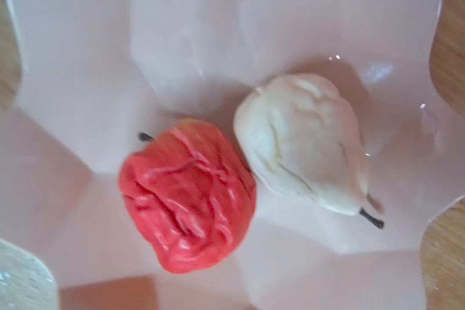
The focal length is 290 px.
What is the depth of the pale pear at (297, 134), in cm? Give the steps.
Real span ≈ 6.8 cm
Opposite edges: (280, 75), (319, 205)
Span in pixels = √((319 - 280)² + (205 - 75)²) = 136 px
Depth = focal length · real span / span in pixels = 290 · 6.8 / 136 = 14.5 cm
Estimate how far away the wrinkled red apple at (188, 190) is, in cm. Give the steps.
Real span ≈ 6.5 cm
Opposite edges: (154, 139), (230, 254)
Span in pixels = √((230 - 154)² + (254 - 139)²) = 138 px
Depth = focal length · real span / span in pixels = 290 · 6.5 / 138 = 13.7 cm
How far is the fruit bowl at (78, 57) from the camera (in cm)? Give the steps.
Real span ≈ 23.7 cm
Opposite edges: (9, 109), (438, 216)
Span in pixels = √((438 - 9)² + (216 - 109)²) = 442 px
Depth = focal length · real span / span in pixels = 290 · 23.7 / 442 = 15.5 cm
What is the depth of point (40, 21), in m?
0.127
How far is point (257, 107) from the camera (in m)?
0.143
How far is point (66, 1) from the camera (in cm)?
12.8
